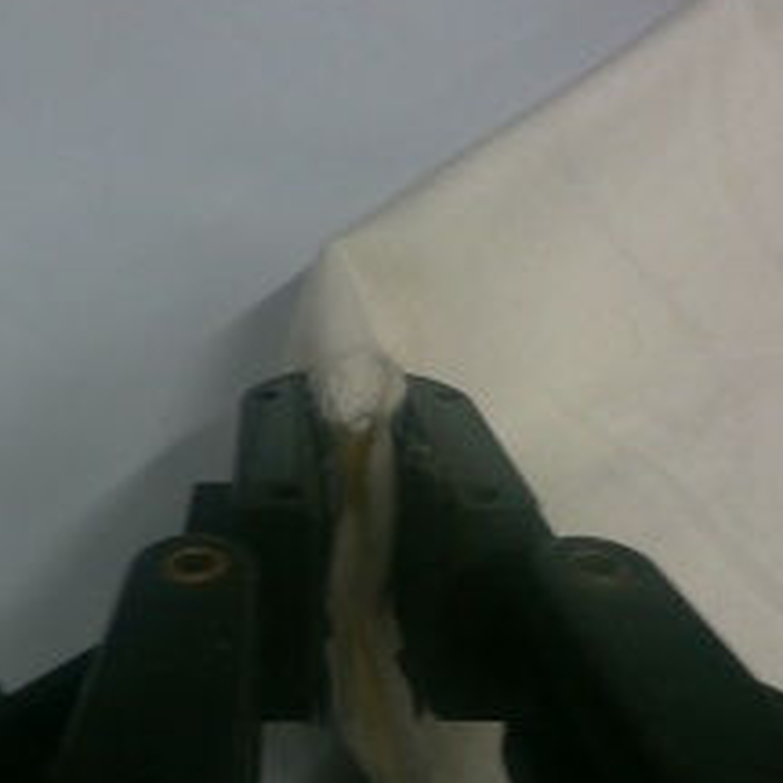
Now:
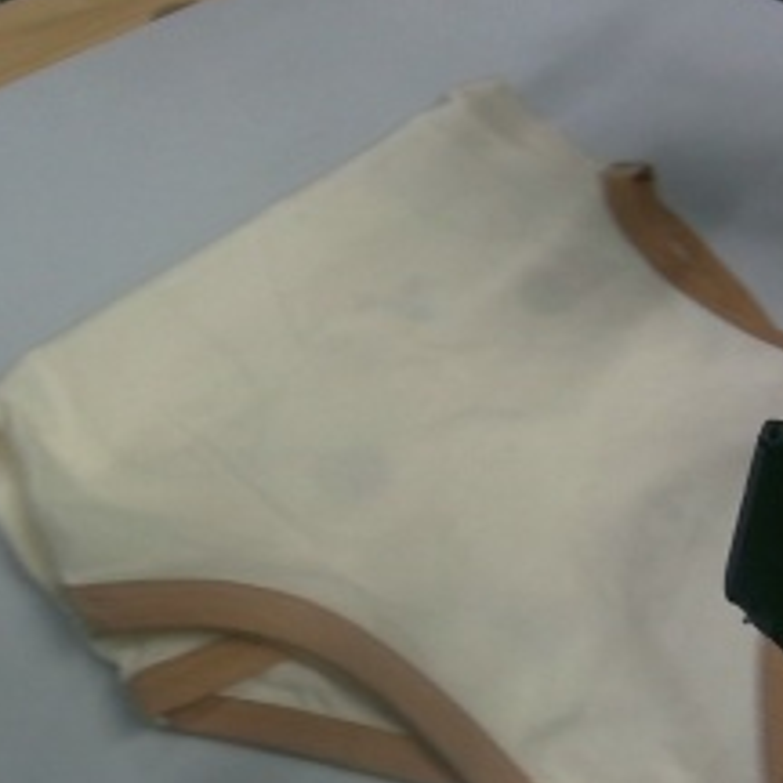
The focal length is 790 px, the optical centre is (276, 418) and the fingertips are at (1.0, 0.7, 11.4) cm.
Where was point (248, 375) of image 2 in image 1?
[697, 328]
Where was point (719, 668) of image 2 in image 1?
out of view
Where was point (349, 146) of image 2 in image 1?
out of view
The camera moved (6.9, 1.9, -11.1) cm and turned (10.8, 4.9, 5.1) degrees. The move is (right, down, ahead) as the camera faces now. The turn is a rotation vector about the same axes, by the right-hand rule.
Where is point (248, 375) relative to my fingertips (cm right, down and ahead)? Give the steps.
Same point in image 1: (697, 328)
Lens distortion: small
Corrected for the turn = (697, 328) rotated by (-10.8, -4.9, -5.1) degrees = (608, 445)
Parallax in x = 608 - 248 = 360 px
Pixels from centre = 608 - 276 = 332 px
Depth = (focal length * move right - pixels from centre * move ahead) / parallax = (790 * 6.9 - 332 * (-11.1)) / 360 = (5451 - (-3685.2)) / 360 = 9136.2 / 360 = 25.4 cm
Right of the camera = (x - centre x) * depth / focal length = (248 - 276) * 25.4 / 790 = -0.9 cm
Down from the camera = (y - centre y) * depth / focal length = (375 - 418) * 25.4 / 790 = -1.4 cm
Offset = (right, down, depth) - fingertips = (-0.9, -1.4, 25.4) - (1.0, 0.7, 11.4) = (-1.9, -2.1, 14.0) cm
Between the fingers? no
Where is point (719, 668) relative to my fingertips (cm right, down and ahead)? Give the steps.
Same point in image 1: out of view, so can't triangulate
Depth ≈ 20.5 cm
Right of the camera ≈ 11.6 cm
Down from the camera ≈ 6.6 cm
Offset = (right, down, depth) - fingertips = (11.6, 6.6, 20.5) - (1.0, 0.7, 11.4) = (10.6, 5.9, 9.1) cm
Between the fingers? no
